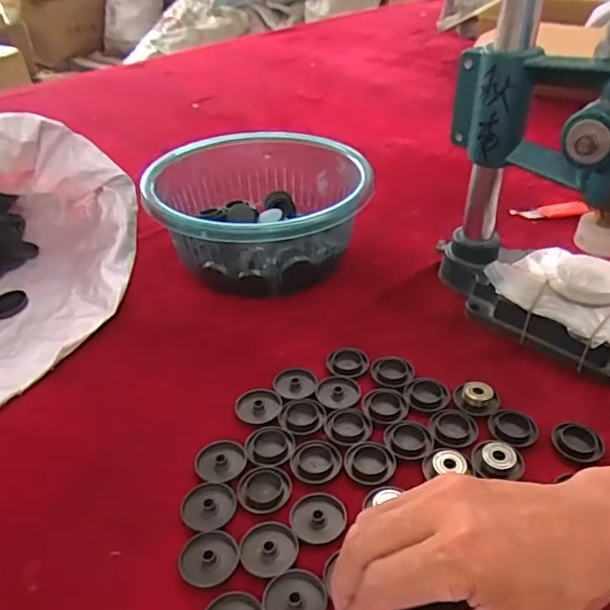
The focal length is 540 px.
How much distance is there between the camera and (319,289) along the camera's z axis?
51.8 cm

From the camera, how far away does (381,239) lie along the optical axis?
0.594 m

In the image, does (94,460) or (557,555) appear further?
(94,460)

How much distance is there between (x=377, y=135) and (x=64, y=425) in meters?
0.634

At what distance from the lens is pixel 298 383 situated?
414mm

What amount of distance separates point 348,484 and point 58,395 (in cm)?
23.1

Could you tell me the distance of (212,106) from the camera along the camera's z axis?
3.161 ft

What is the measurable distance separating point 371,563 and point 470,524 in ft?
0.171

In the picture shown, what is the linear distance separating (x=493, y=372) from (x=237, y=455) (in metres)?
0.210

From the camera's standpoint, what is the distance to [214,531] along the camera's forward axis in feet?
1.039

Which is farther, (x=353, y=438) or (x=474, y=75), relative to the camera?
(x=474, y=75)

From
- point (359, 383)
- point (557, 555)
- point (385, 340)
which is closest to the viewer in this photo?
point (557, 555)

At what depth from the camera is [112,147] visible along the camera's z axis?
2.814ft

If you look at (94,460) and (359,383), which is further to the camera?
(359,383)

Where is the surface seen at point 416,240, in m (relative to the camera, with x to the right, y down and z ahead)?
(0.123, -0.070, 0.594)

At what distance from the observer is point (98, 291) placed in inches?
19.58

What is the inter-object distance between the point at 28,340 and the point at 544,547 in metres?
0.411

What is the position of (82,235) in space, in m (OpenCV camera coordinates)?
(-0.226, -0.070, 0.568)

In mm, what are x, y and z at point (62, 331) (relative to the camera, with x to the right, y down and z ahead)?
(-201, 23, 460)

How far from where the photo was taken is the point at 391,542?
23.9 cm

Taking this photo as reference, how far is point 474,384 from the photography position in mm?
396

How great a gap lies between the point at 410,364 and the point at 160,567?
9.04 inches

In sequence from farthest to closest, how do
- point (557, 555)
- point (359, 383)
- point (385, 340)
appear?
1. point (385, 340)
2. point (359, 383)
3. point (557, 555)
